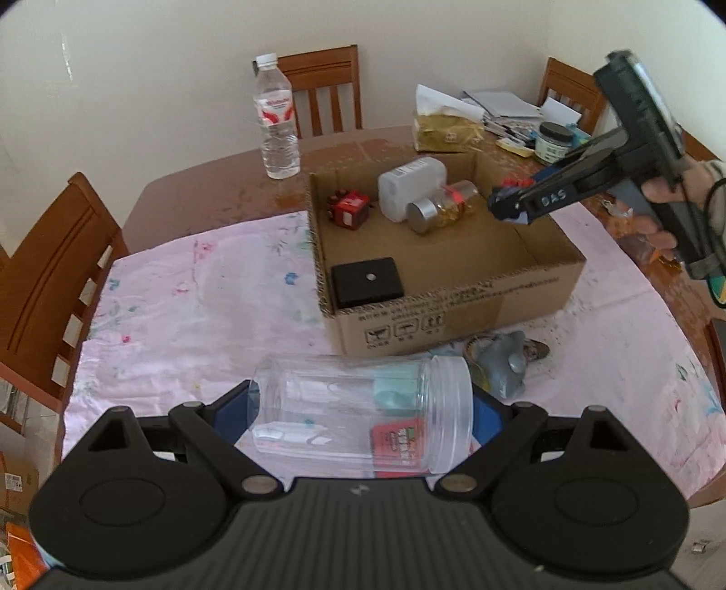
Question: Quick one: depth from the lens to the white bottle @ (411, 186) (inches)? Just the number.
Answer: 15.2

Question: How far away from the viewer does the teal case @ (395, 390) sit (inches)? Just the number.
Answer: 5.3

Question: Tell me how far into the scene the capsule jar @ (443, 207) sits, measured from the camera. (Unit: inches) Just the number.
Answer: 15.0

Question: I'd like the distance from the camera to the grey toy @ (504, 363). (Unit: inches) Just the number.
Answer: 9.4

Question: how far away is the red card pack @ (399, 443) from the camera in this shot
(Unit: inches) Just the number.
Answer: 5.0

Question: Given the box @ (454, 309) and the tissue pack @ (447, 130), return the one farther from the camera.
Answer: tissue pack

